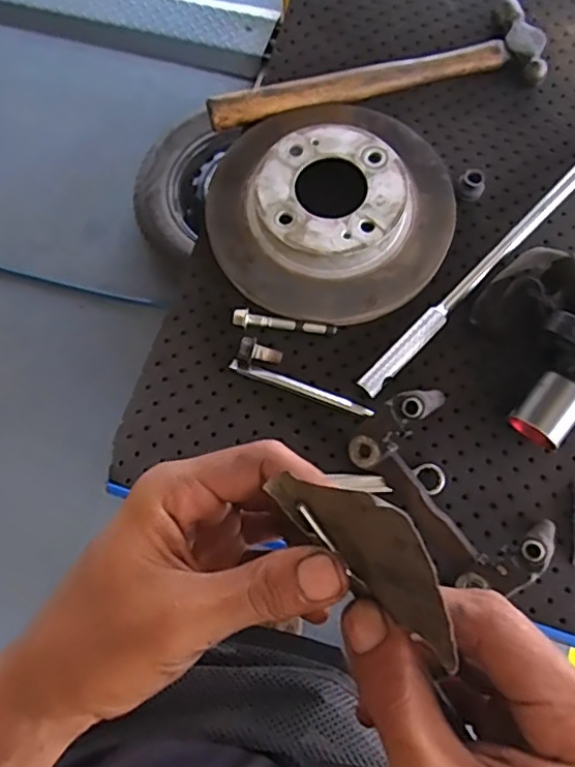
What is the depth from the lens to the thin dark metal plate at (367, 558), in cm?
20.4
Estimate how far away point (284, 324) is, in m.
0.525
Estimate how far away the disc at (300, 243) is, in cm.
55.6
